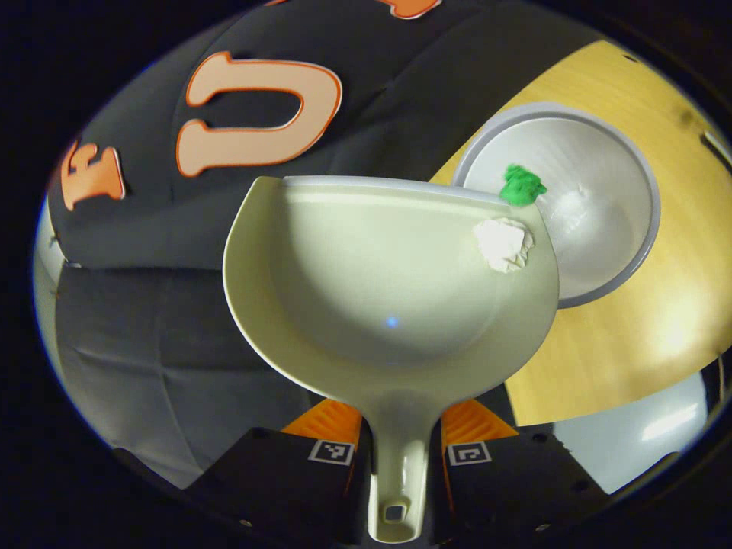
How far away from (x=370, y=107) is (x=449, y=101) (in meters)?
0.129

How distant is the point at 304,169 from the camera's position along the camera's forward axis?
0.334 m

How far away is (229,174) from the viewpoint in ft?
0.937

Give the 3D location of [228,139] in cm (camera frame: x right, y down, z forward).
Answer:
(-18.2, -19.1, 22.8)

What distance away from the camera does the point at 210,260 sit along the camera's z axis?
44.2cm

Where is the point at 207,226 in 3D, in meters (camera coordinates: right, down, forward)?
(-0.281, -0.094, 0.357)

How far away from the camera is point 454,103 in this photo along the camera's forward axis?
27.1 cm

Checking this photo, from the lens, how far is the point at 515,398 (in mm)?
339

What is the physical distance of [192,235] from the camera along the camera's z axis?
357mm

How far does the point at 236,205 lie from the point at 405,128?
299mm

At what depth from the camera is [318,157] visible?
1.051 ft

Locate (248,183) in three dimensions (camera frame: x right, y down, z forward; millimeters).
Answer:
(-181, -155, 317)

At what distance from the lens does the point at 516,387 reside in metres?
0.340

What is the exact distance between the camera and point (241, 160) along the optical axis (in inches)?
10.58

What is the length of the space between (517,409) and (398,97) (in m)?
0.630
